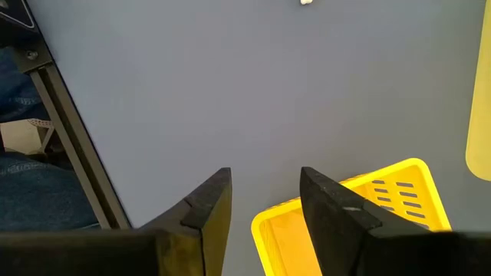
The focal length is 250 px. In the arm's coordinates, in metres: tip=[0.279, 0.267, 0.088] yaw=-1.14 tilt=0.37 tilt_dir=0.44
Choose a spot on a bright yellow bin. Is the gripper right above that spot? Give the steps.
Bright yellow bin: pixel (293, 239)
Going straight down, the gripper lands at: (258, 163)
Offset right in the picture: about 0.028 m
Offset up in the picture: about -0.060 m
Picture right, in the arm's axes = (cos(yaw), sin(yaw)) = (cos(-1.14), sin(-1.14)) = (0.418, -0.909)
Picture up, in the arm's axes = (-sin(yaw), cos(yaw)) = (0.909, 0.418)
Move = offset right * picture right + offset up * picture up = 0.028 * (0.418, -0.909) + (-0.060) * (0.909, 0.418) = (-0.043, -0.051) m
Goal = tip + move = (0.279, 0.267) + (-0.043, -0.051) = (0.236, 0.216) m
Distance to move = sqrt((-0.043)^2 + (-0.051)^2) = 0.067 m
Lined up (within 0.02 m)? 0.067 >= 0.02, so no
